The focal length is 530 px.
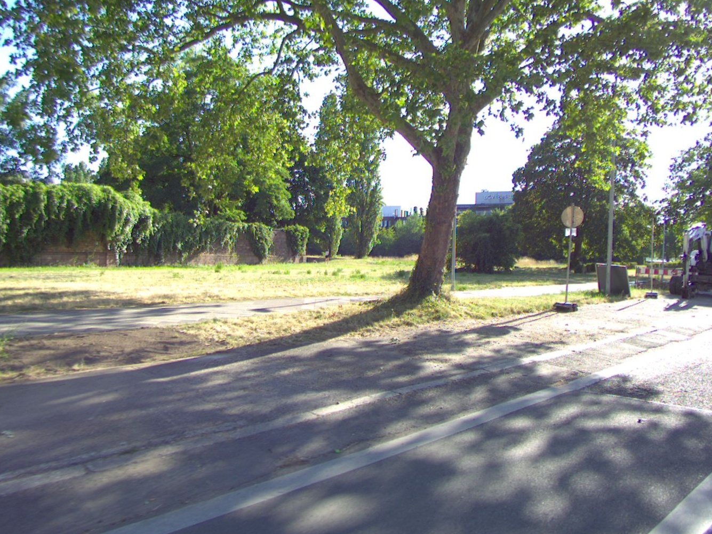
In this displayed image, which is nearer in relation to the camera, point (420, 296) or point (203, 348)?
point (203, 348)

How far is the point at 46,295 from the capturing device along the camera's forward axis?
38.2ft

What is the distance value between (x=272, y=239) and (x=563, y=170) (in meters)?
27.0

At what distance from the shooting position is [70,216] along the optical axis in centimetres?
2766

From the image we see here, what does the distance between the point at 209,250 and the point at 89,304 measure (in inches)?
1184

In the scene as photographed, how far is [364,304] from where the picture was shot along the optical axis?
40.2ft

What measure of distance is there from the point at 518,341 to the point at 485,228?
1301 inches

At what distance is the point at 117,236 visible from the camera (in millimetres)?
30257

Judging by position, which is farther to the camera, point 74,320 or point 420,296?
point 420,296

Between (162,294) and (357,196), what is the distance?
5837 cm

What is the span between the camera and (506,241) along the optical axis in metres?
41.8

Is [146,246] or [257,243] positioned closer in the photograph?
[146,246]

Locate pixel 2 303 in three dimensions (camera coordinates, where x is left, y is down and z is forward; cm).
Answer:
(727, 72, 1020)

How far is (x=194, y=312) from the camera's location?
10651mm

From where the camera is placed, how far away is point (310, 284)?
63.6ft

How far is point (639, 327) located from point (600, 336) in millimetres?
2357

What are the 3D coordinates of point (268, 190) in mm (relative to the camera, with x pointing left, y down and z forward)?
(7243, -6022, 42857)

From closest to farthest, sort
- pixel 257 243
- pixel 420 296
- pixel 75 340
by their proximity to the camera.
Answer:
pixel 75 340, pixel 420 296, pixel 257 243

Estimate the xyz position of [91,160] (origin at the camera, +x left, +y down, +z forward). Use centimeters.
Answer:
(765, -296, 1460)

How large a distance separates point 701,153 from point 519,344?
4736 cm

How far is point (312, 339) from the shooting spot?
8.82 metres

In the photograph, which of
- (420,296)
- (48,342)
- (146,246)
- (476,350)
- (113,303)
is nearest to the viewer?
(48,342)

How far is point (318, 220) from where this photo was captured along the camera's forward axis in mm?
64695
